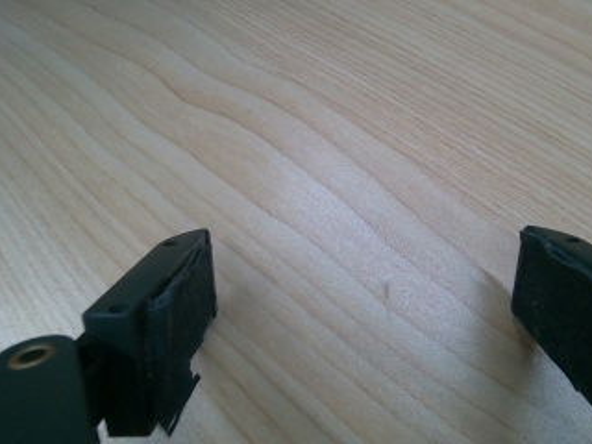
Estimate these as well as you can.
the spot at pixel x=387, y=97 distance from the spot at pixel x=542, y=424 (cm)	10.6
depth of the spot at pixel x=387, y=97 (cm)	13.7
the spot at pixel x=542, y=424 vs the spot at pixel x=60, y=278 nearer camera	spot at pixel x=542, y=424
